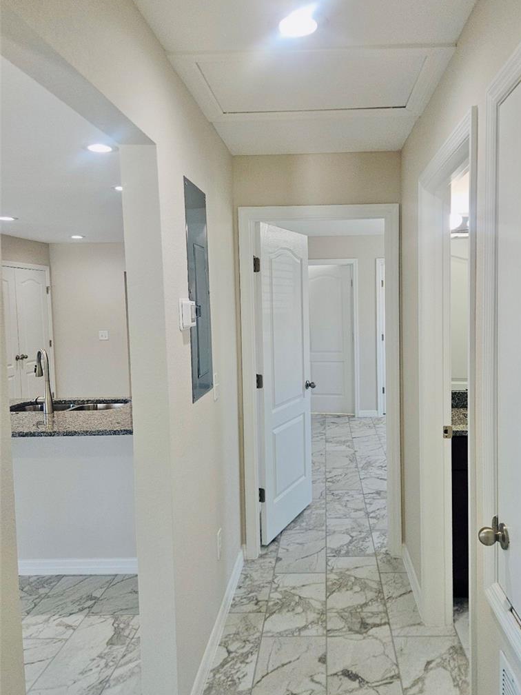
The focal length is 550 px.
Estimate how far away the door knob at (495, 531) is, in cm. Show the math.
Endpoints: (495, 516), (506, 550)
True size ≈ 9.4 cm
Apparent size = √((506 − 495)² + (550 − 516)²) = 36 px
Depth = focal length × true size / apparent size = 550 × 9.4 / 36 = 143.6 cm
